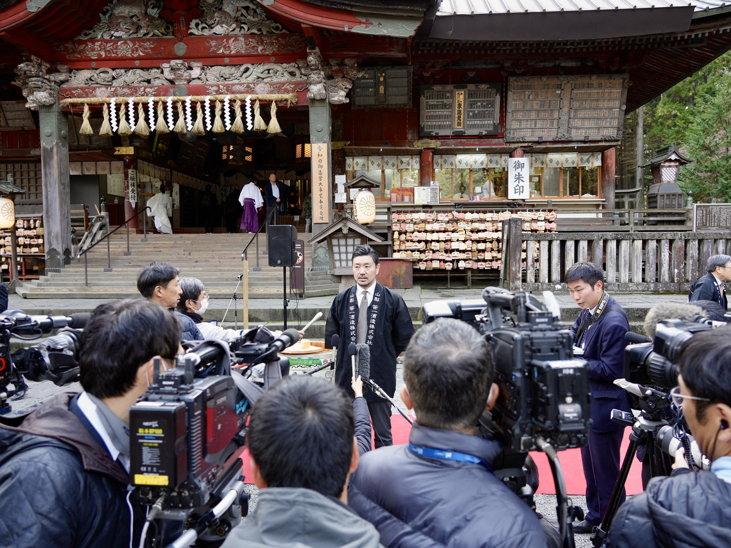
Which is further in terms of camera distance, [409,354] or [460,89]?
[460,89]

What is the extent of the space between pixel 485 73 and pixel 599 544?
43.2 ft

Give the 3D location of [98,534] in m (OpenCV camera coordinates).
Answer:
(-0.82, 0.80, 1.50)

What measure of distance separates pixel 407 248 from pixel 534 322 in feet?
34.9

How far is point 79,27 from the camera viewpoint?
11305 millimetres

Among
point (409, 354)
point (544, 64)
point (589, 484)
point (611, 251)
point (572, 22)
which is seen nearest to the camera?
point (409, 354)

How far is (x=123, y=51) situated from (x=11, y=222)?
191 inches

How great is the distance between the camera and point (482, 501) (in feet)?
4.47

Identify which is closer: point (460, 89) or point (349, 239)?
point (349, 239)

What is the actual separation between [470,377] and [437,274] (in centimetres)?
1123

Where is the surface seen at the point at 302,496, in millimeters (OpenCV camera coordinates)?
(-154, 543, 1183)

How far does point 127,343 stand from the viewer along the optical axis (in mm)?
1611

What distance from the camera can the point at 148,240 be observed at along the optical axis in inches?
523

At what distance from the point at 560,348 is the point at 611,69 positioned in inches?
568

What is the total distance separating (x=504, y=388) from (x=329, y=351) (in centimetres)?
583

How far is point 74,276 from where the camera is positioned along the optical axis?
37.2 feet

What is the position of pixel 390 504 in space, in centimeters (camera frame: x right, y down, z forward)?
(8, 70, 148)

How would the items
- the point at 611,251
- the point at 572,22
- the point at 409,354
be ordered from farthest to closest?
the point at 572,22 > the point at 611,251 > the point at 409,354

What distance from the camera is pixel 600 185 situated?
48.1ft

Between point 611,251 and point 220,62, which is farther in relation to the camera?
point 220,62

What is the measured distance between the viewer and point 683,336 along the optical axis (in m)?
1.56

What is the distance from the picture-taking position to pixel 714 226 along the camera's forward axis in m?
11.0

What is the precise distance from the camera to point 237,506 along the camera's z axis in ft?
6.45
